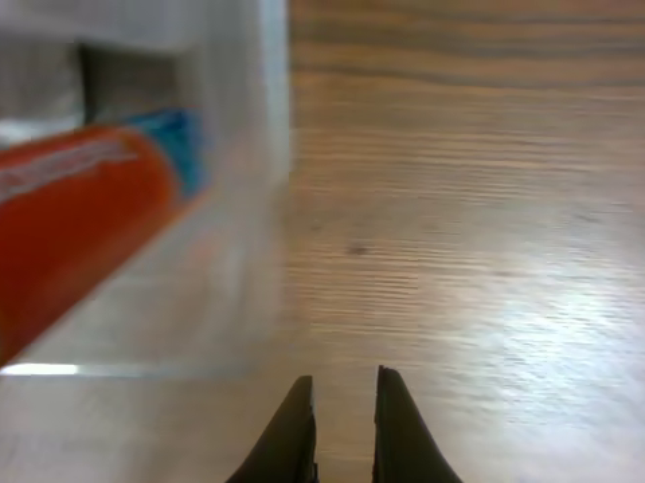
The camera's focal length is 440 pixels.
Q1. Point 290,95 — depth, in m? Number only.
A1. 0.156

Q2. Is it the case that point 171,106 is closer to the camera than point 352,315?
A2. yep

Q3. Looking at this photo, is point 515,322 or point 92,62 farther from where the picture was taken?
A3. point 515,322

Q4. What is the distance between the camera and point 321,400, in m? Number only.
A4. 0.206

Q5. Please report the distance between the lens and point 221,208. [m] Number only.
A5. 0.174

